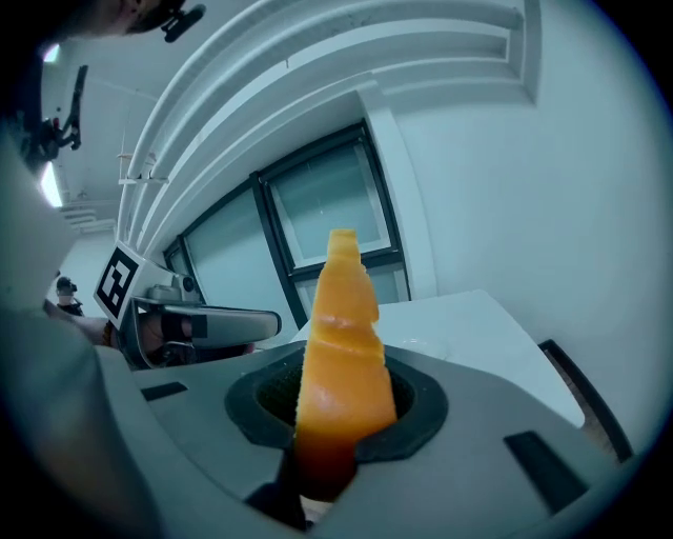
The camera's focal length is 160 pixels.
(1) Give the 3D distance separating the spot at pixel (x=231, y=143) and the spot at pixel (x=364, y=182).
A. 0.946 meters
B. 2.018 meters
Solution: A. 0.946 meters
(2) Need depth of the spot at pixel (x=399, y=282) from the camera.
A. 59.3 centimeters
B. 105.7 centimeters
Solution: B. 105.7 centimeters
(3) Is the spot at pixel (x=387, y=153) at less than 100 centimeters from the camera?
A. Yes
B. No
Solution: A. Yes
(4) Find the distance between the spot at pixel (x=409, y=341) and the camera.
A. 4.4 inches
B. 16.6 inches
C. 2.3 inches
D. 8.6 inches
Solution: B. 16.6 inches
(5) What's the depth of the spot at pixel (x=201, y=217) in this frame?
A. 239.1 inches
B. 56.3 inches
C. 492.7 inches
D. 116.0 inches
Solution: B. 56.3 inches
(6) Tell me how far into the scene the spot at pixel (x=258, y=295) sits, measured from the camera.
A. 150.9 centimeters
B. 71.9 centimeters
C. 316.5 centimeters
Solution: A. 150.9 centimeters
